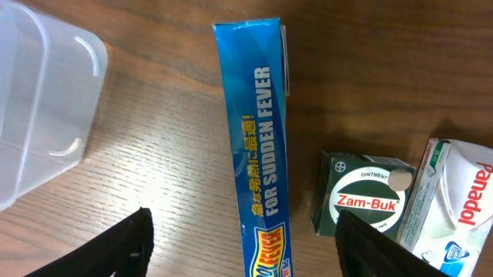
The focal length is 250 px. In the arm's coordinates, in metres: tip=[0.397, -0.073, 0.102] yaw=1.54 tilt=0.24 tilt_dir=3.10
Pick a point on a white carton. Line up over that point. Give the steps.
White carton: pixel (444, 230)
Going straight down, the gripper lands at: (243, 216)
Offset right in the image ~ 0.147 m
Offset up in the image ~ -0.048 m
Image right, in the arm's axes = (cos(yaw), sin(yaw)) = (cos(1.54), sin(1.54)) = (0.031, 1.000)
Image up, in the arm's axes = (-sin(yaw), cos(yaw)) = (-1.000, 0.031)
Move = offset right * image right + offset up * image up = 0.147 * (0.031, 1.000) + (-0.048) * (-1.000, 0.031) = (0.053, 0.146) m
Target = tip + move = (0.397, -0.073) + (0.053, 0.146) = (0.450, 0.073) m
Distance to move = sqrt(0.053**2 + 0.146**2) = 0.155 m
Lined up to begin with (within 0.02 m)? 0.155 >= 0.02, so no
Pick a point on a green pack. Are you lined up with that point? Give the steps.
Green pack: pixel (365, 181)
Going straight down, the gripper lands at: (243, 216)
Offset right in the image ~ 0.088 m
Offset up in the image ~ -0.012 m (as if seen from straight overhead; perspective puts the point's pixel above the landing spot)
Image right, in the arm's axes = (cos(yaw), sin(yaw)) = (cos(1.54), sin(1.54)) = (0.031, 1.000)
Image up, in the arm's axes = (-sin(yaw), cos(yaw)) = (-1.000, 0.031)
Move = offset right * image right + offset up * image up = 0.088 * (0.031, 1.000) + (-0.012) * (-1.000, 0.031) = (0.015, 0.088) m
Target = tip + move = (0.397, -0.073) + (0.015, 0.088) = (0.412, 0.015) m
Distance to move = sqrt(0.015**2 + 0.088**2) = 0.089 m
Lined up (within 0.02 m)? 0.089 >= 0.02, so no
